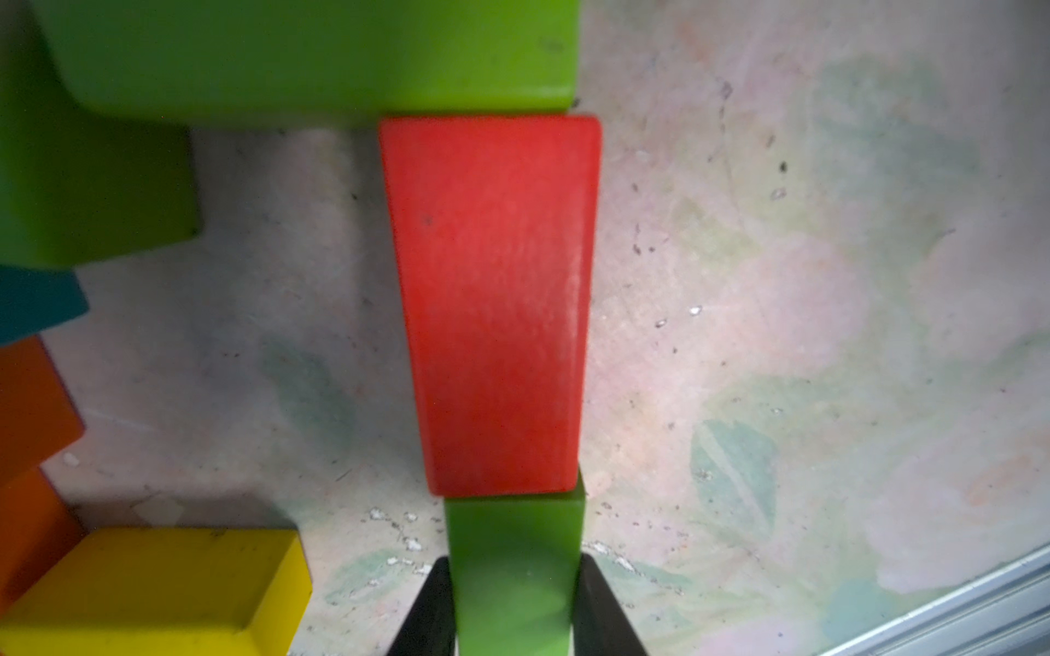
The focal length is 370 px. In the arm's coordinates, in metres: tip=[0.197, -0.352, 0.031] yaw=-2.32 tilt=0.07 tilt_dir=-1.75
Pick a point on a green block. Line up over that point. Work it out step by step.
Green block: pixel (512, 536)
Spot straight below the gripper: (517, 549)
Error right in the image ≈ -0.001 m
Error up in the image ≈ 0.022 m
Image right, in the arm's axes = (cos(yaw), sin(yaw)) = (cos(-2.32), sin(-2.32)) = (-0.681, -0.732)
Image up, in the arm's axes = (-sin(yaw), cos(yaw)) = (0.732, -0.681)
Move = error right × image right + error up × image up = -0.001 × (-0.681, -0.732) + 0.022 × (0.732, -0.681) = (0.017, -0.014) m
New position = tip + move = (0.197, -0.352) + (0.017, -0.014) = (0.214, -0.366) m
Length of the move = √(0.017² + (-0.014)²) = 0.022 m
Lined up before the move (within 0.02 m)? 0.022 ≥ 0.02, so no
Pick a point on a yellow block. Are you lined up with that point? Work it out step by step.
Yellow block: pixel (147, 591)
Spot straight below the gripper: (517, 549)
Error right in the image ≈ -0.094 m
Error up in the image ≈ -0.005 m
Image right, in the arm's axes = (cos(yaw), sin(yaw)) = (cos(-2.32), sin(-2.32)) = (-0.681, -0.732)
Image up, in the arm's axes = (-sin(yaw), cos(yaw)) = (0.732, -0.681)
Move = error right × image right + error up × image up = -0.094 × (-0.681, -0.732) + (-0.005) × (0.732, -0.681) = (0.060, 0.072) m
New position = tip + move = (0.197, -0.352) + (0.060, 0.072) = (0.257, -0.280) m
Length of the move = √(0.060² + 0.072²) = 0.094 m
Lined up (within 0.02 m)? 0.094 ≥ 0.02, so no
